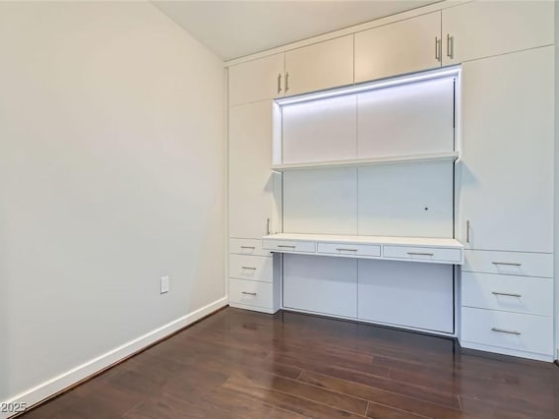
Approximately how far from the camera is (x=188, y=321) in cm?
246

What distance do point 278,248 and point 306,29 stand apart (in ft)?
6.36

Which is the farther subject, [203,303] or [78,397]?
[203,303]

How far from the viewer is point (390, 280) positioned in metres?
2.40

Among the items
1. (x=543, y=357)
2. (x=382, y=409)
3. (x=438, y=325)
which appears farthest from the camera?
(x=438, y=325)

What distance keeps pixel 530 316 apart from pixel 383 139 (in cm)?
166

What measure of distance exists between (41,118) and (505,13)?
2992 millimetres

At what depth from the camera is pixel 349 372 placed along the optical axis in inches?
68.8

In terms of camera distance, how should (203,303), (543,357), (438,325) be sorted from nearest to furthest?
(543,357), (438,325), (203,303)

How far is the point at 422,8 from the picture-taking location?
6.88 feet

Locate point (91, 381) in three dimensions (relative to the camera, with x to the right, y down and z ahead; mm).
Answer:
(-1133, 1035, 1689)

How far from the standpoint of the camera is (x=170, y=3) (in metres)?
2.12

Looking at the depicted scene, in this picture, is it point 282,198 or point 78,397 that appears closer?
point 78,397

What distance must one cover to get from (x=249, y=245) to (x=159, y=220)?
92cm

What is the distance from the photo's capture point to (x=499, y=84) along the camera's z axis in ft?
6.24

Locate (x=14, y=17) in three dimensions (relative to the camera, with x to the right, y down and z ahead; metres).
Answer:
(-1.32, -0.96, 1.40)

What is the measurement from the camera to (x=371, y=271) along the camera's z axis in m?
2.47

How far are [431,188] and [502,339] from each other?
1185 millimetres

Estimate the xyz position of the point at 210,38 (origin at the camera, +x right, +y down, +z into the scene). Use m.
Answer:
(-0.64, -1.57, 2.56)

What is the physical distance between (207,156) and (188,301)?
1.36 meters

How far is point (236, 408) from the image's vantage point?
1442 millimetres

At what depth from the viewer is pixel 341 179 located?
8.50ft

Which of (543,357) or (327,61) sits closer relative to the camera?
(543,357)
